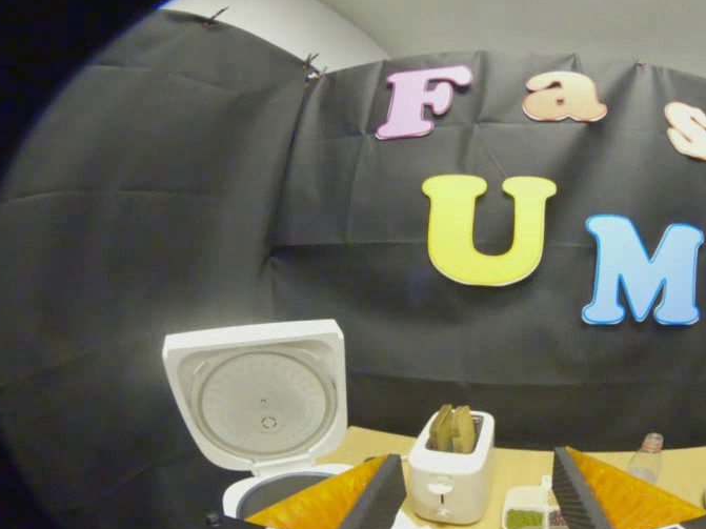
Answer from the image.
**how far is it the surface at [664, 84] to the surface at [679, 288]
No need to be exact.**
32 inches.

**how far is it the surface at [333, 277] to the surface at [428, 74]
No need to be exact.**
34 inches.

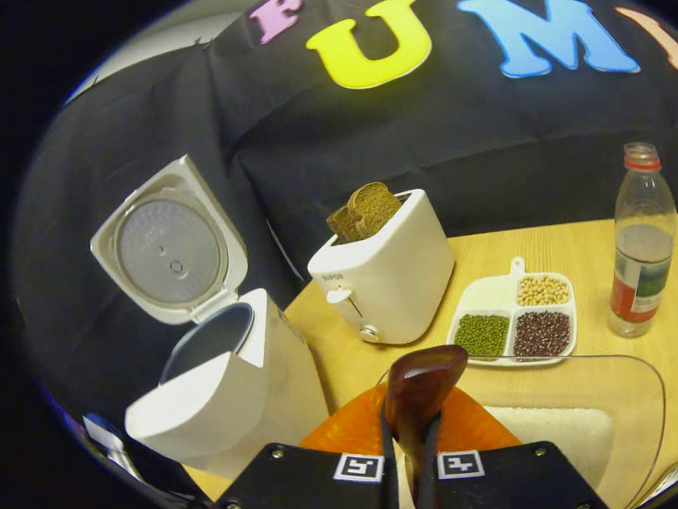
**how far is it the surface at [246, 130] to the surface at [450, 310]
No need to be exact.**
33 inches.

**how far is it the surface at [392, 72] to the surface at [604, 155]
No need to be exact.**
19 inches.

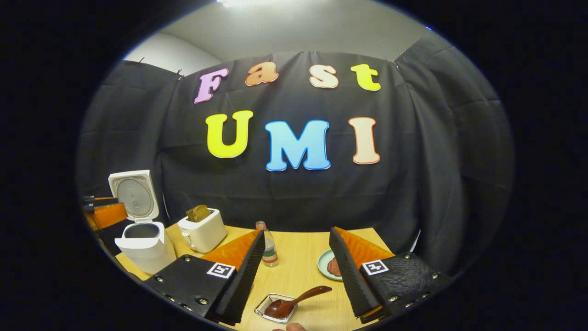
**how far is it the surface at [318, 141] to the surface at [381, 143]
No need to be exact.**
14 inches.

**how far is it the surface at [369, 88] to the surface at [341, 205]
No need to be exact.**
32 inches.

